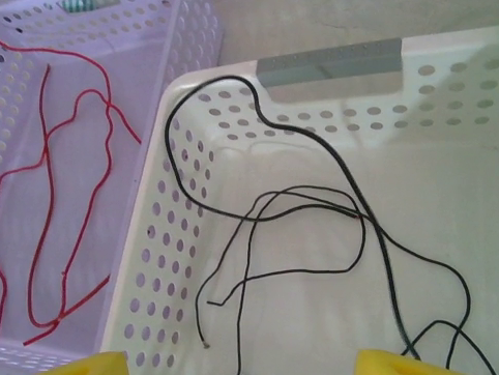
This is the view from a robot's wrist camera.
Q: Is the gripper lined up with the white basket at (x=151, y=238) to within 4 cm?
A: no
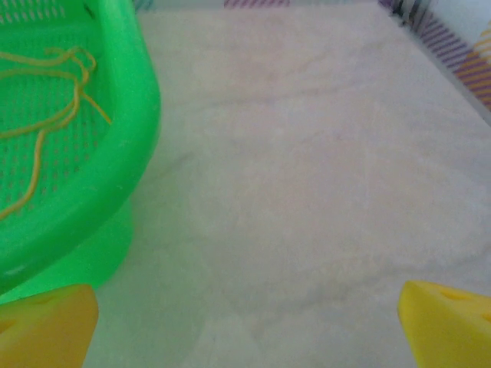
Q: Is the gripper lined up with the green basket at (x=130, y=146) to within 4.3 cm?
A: no
